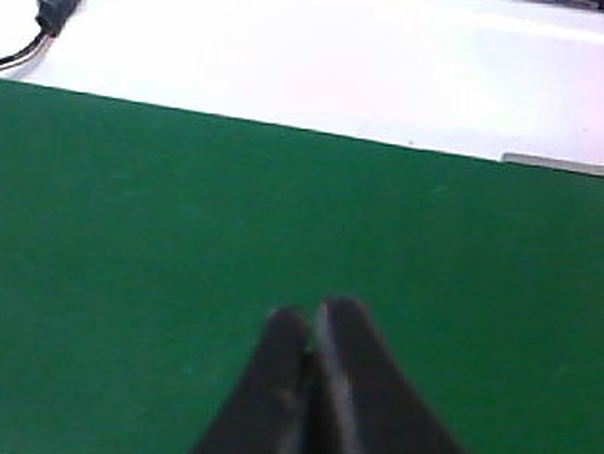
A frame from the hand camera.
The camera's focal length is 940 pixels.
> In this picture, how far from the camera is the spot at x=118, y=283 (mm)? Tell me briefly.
The depth of the spot at x=118, y=283 is 336 millimetres.
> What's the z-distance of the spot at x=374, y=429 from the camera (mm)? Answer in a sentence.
The camera sees the spot at x=374, y=429 at a depth of 85 millimetres.
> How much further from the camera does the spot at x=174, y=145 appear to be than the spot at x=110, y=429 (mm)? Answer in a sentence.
The camera's distance to the spot at x=174, y=145 is greater than its distance to the spot at x=110, y=429 by 60 millimetres.
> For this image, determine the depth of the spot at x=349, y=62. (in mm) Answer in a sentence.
Judging by eye, the spot at x=349, y=62 is 492 millimetres from the camera.
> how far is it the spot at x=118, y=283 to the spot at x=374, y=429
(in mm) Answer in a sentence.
Measured point to point, the spot at x=118, y=283 and the spot at x=374, y=429 are 261 millimetres apart.
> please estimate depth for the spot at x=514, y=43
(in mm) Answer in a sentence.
The estimated depth of the spot at x=514, y=43 from the camera is 506 millimetres.
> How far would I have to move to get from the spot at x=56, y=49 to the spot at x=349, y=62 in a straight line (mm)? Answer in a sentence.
Going straight from the spot at x=56, y=49 to the spot at x=349, y=62 covers 153 millimetres.
